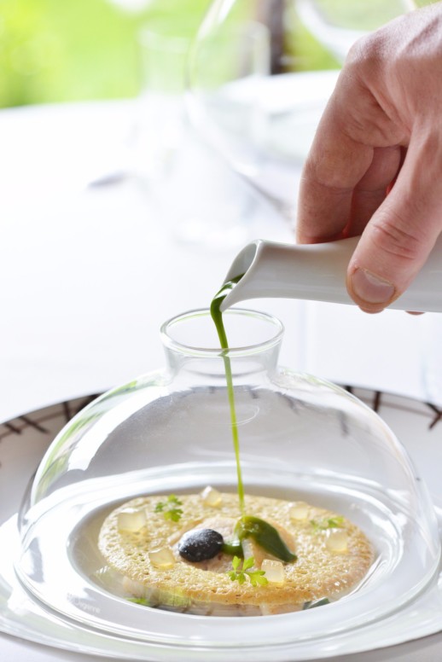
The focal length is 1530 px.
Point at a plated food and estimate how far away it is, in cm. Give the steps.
Pixel: (231, 554)
Edge pixels: (98, 543), (372, 559)
Span in pixels = √((372 − 98)² + (559 − 543)²) = 274 px
True span ≈ 10.3 cm
Distance = focal length × true span / span in pixels = 1530 × 10.3 / 274 = 57.5 cm
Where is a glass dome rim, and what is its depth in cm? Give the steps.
Pixel: (218, 349)
Edge pixels: (160, 336), (284, 332)
Span in pixels = √((284 − 160)² + (336 − 332)²) = 124 px
True span ≈ 4.6 cm
Distance = focal length × true span / span in pixels = 1530 × 4.6 / 124 = 56.8 cm
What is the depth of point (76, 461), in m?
0.596
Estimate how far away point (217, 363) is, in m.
0.572
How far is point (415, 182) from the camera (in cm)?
53.3
